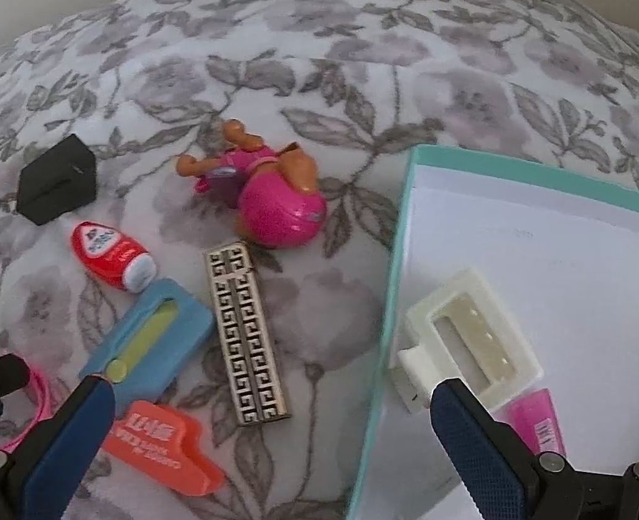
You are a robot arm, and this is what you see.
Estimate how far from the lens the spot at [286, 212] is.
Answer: 15.9 cm
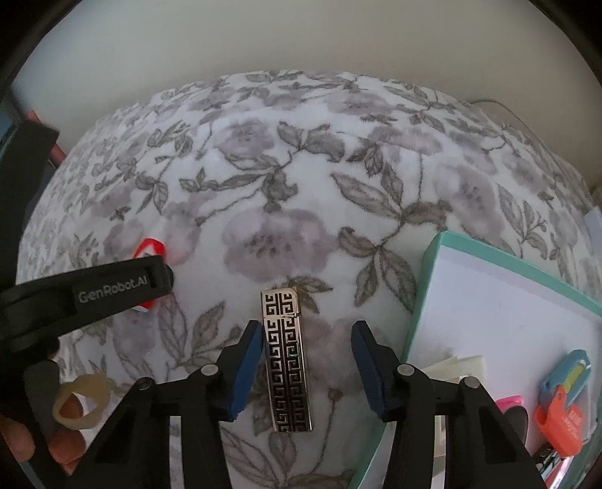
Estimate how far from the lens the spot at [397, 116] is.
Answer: 19.5 cm
